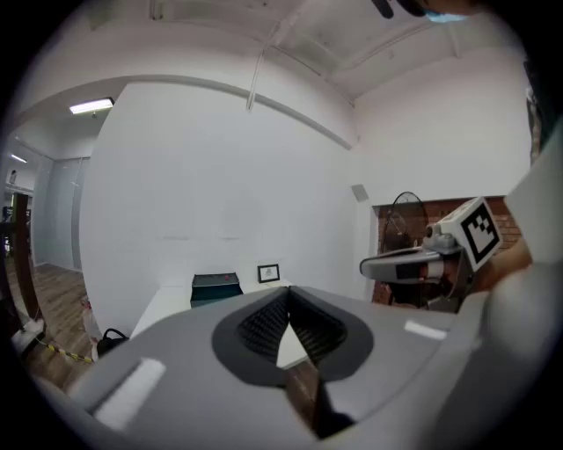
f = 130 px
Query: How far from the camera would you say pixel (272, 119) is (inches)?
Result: Roughly 34.4 inches.
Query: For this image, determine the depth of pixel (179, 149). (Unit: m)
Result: Roughly 0.571 meters.
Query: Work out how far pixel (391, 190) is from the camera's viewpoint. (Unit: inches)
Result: Roughly 44.6 inches.
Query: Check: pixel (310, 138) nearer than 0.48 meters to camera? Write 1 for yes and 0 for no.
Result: 0
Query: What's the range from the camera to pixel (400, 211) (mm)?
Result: Roughly 1056 millimeters.
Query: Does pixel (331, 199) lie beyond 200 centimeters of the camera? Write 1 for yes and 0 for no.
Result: 0
